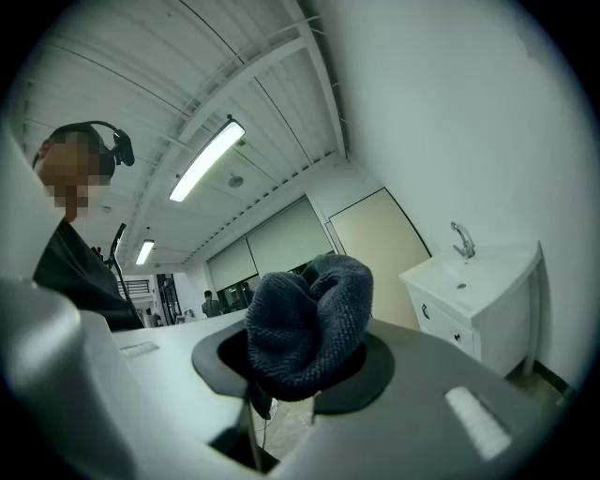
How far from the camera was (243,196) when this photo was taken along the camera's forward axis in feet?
8.582

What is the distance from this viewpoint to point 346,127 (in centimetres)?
166.5

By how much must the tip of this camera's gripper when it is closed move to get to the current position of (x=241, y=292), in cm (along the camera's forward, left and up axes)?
(339.9, 150.2, -145.8)

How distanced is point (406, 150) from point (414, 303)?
1.368m

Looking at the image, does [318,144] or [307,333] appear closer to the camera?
[307,333]

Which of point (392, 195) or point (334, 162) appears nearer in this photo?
point (392, 195)

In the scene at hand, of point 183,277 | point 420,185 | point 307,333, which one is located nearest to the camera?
point 307,333

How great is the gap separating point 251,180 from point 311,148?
3.837 feet

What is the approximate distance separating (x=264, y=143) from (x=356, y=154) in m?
1.437

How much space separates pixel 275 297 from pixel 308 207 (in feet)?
9.119

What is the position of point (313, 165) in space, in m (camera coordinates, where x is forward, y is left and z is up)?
(2.549, -0.306, 1.375)

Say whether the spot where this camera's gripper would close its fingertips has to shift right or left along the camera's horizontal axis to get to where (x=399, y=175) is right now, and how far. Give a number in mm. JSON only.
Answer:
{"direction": "right", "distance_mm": 1077}

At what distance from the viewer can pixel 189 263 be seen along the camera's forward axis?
410.8 cm

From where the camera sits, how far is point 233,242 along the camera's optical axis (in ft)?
11.612

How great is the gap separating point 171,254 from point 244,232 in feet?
8.011

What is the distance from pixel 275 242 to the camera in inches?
119.15

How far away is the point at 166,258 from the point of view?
129.06 inches

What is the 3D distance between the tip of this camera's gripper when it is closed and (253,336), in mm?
49

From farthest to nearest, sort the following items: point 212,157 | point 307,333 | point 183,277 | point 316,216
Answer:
point 183,277 > point 316,216 > point 212,157 > point 307,333

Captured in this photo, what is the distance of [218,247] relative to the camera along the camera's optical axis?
11.463ft

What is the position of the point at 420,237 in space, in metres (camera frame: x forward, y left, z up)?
(1.394, -1.482, -0.011)

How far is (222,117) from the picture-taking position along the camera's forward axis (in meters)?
1.187

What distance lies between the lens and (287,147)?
6.449 feet

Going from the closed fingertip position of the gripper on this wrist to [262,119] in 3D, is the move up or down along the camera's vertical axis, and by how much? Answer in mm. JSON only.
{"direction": "up", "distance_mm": 1470}

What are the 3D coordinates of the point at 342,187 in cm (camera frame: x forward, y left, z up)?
(234.3, -78.7, 85.5)

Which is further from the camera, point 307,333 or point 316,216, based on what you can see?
point 316,216

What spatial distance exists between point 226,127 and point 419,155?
1.628 metres
